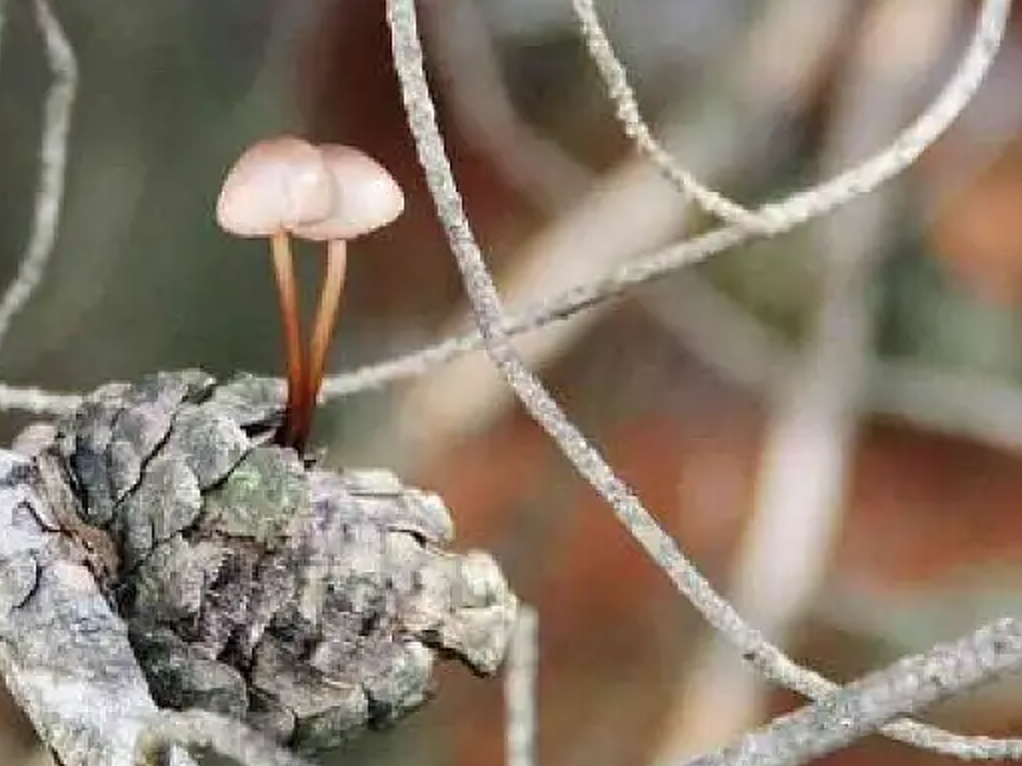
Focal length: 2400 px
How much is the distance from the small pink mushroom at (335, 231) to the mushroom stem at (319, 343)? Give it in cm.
1.2 cm
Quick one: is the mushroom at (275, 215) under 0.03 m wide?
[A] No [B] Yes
B
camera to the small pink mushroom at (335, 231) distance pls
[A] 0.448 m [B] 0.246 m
B
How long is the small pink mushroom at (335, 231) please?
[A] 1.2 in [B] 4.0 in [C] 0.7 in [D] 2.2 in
A
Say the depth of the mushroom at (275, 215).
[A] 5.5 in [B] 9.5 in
B
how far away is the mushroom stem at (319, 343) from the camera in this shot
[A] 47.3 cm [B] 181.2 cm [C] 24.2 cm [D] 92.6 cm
C
